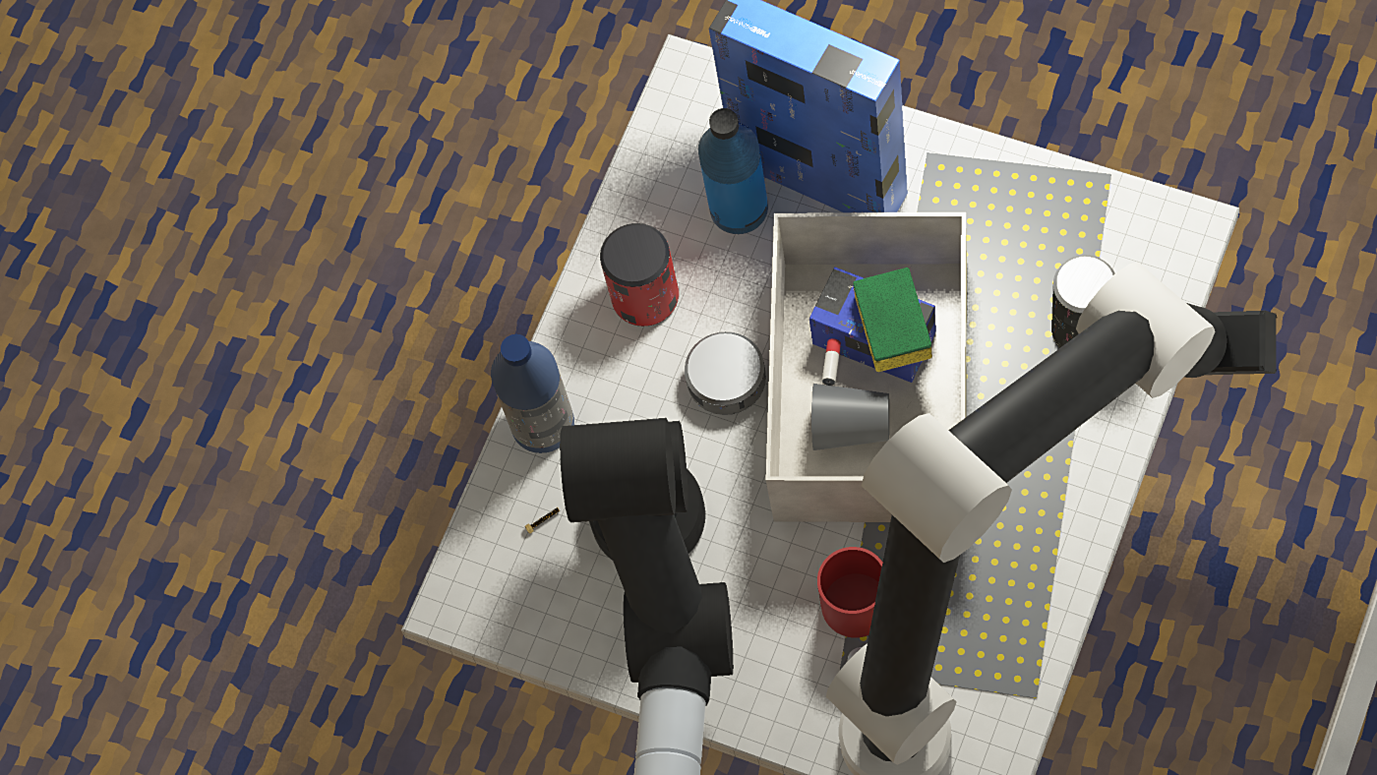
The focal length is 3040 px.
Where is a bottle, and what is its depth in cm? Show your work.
Position in the image: (531, 393)
Edge pixels: (501, 403), (562, 382)
Apparent span = √((562 − 501)² + (403 − 382)²) = 65 px
True span ≈ 6.7 cm
Distance = focal length × true span / apparent span = 3040 × 6.7 / 65 = 313.4 cm
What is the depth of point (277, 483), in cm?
418.5
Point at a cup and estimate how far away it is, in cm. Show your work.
Position in the image: (848, 416)
Edge pixels: (811, 417), (889, 417)
Apparent span = 889 − 811 = 78 px
True span ≈ 8.1 cm
Distance = focal length × true span / apparent span = 3040 × 8.1 / 78 = 315.7 cm
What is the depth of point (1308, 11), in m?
4.321
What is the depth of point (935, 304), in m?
3.254
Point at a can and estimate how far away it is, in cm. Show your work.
Position in the image: (639, 274)
Edge pixels: (606, 283), (673, 266)
Apparent span = √((673 − 606)² + (283 − 266)²) = 69 px
True span ≈ 7.2 cm
Distance = focal length × true span / apparent span = 3040 × 7.2 / 69 = 317.2 cm
